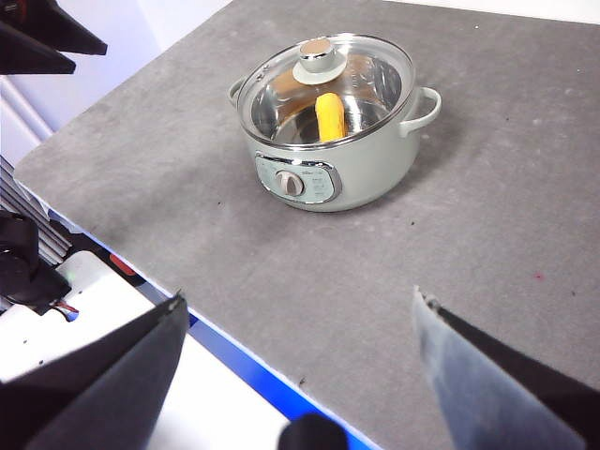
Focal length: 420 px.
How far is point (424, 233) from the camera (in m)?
0.543
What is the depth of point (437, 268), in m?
0.508
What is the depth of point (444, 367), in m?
0.111
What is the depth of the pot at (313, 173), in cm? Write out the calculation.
Physical size ≈ 23.5 cm
Edges: (250, 153), (426, 88)
Size in pixels = √((426 - 250)² + (153 - 88)²) = 188 px
Distance = focal length · physical size / size in pixels = 420 · 23.5 / 188 = 52.5 cm
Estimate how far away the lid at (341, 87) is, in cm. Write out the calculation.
Physical size ≈ 23.0 cm
Edges: (239, 113), (413, 69)
Size in pixels = √((413 - 239)² + (113 - 69)²) = 179 px
Distance = focal length · physical size / size in pixels = 420 · 23.0 / 179 = 54.0 cm
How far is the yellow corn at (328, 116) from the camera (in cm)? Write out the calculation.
Physical size ≈ 3.7 cm
Edges: (317, 118), (343, 114)
Size in pixels = √((343 - 317)² + (118 - 114)²) = 26 px
Distance = focal length · physical size / size in pixels = 420 · 3.7 / 26 = 59.8 cm
